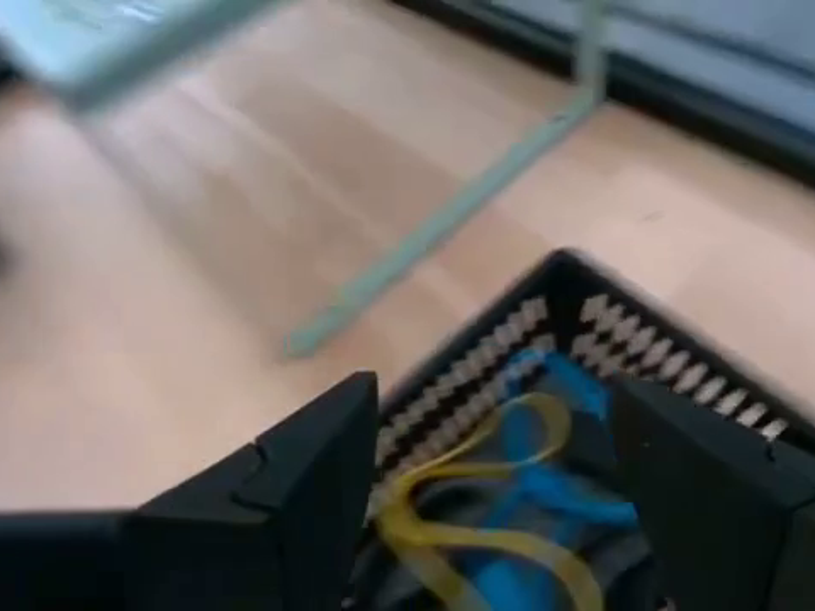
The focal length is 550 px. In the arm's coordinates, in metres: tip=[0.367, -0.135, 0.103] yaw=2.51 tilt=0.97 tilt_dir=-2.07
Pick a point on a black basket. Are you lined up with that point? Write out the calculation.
Black basket: pixel (569, 313)
Going straight down, the gripper lands at: (533, 518)
Error right in the image ~ 0.021 m
Error up in the image ~ 0.071 m
Image right, in the arm's axes = (cos(yaw), sin(yaw)) = (cos(2.51), sin(2.51)) = (-0.807, 0.590)
Image up, in the arm's axes = (-sin(yaw), cos(yaw)) = (-0.590, -0.807)
Move = error right * image right + error up * image up = 0.021 * (-0.807, 0.590) + 0.071 * (-0.590, -0.807) = (-0.059, -0.045) m
Target = tip + move = (0.367, -0.135) + (-0.059, -0.045) = (0.308, -0.180) m
Distance to move = sqrt((-0.059)**2 + (-0.045)**2) = 0.074 m
Lined up (within 0.02 m)? 0.074 >= 0.02, so no
